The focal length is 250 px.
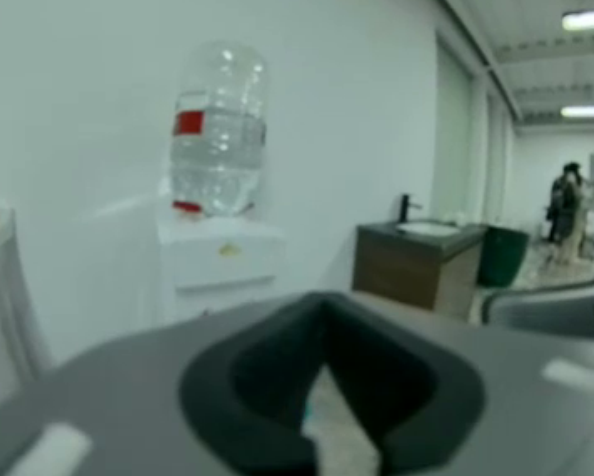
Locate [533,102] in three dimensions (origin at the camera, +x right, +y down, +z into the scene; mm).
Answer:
(4366, -2202, 3007)

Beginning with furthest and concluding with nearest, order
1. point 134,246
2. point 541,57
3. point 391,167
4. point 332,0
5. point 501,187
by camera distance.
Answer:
point 501,187, point 541,57, point 391,167, point 332,0, point 134,246

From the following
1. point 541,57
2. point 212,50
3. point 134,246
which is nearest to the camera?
point 212,50

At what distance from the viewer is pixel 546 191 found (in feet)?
11.59

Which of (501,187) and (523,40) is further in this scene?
(501,187)

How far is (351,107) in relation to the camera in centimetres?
110.8

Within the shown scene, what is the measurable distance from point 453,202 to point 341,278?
206.7cm

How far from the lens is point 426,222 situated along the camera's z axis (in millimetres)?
1518

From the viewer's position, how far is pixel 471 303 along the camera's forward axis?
1.57 metres

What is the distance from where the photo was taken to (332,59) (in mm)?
974

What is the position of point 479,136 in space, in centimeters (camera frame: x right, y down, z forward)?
(248.4, -125.7, 269.3)

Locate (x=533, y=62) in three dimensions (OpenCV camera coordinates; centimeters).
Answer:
(321.6, -214.8, 197.6)

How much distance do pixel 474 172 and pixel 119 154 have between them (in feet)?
12.10

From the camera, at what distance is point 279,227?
3.380ft

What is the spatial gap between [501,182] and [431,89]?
330.0 cm

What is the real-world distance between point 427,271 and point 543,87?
16.328ft

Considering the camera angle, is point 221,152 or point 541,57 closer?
point 221,152

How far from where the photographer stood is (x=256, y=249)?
1.972 feet

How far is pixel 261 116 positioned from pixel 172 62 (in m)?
0.39

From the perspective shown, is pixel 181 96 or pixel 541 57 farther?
pixel 541 57

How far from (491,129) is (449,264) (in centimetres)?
354.7

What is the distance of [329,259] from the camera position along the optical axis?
4.067ft

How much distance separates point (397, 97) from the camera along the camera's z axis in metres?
1.32
